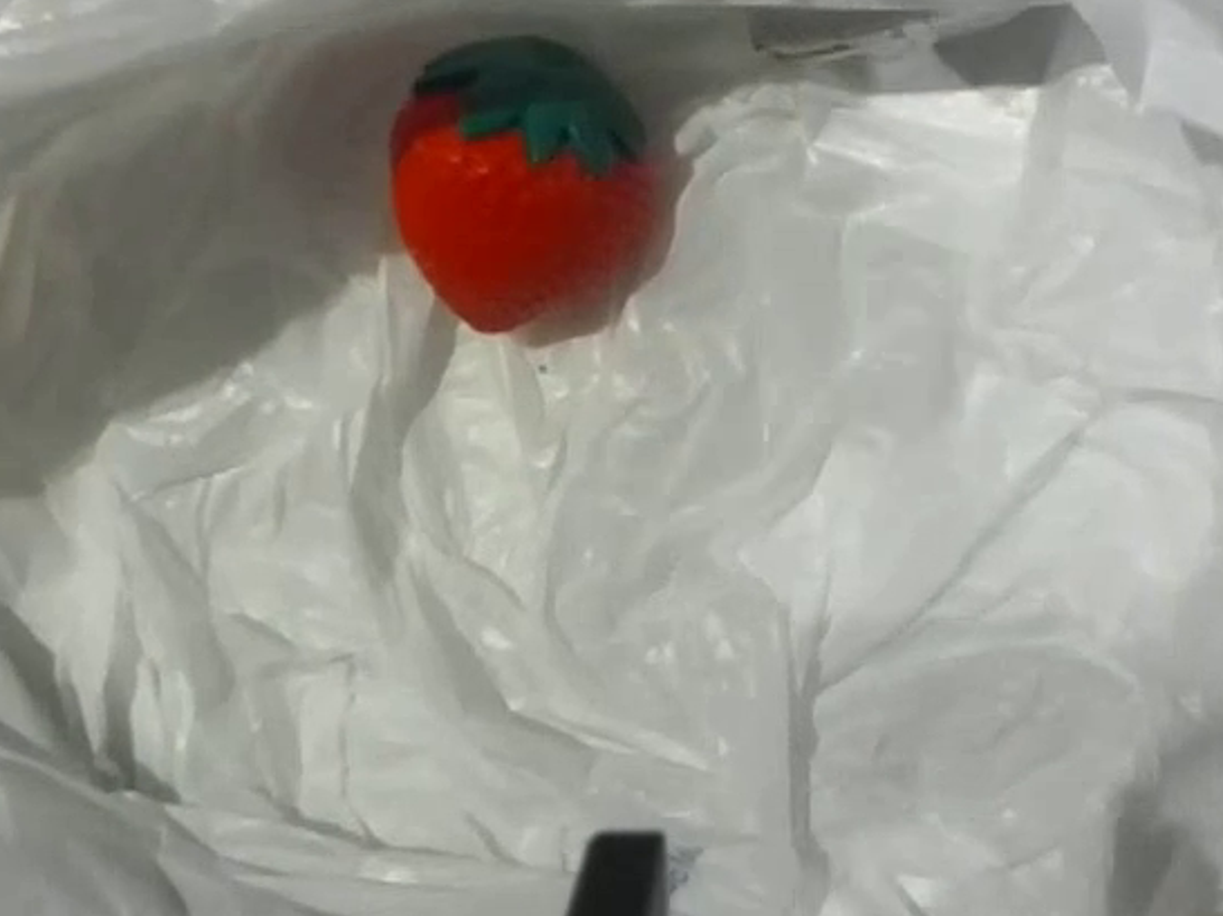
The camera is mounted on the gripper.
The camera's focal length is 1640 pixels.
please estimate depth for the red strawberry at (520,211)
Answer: 26.9 cm.
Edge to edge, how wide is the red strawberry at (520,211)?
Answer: It measures about 4.4 cm.
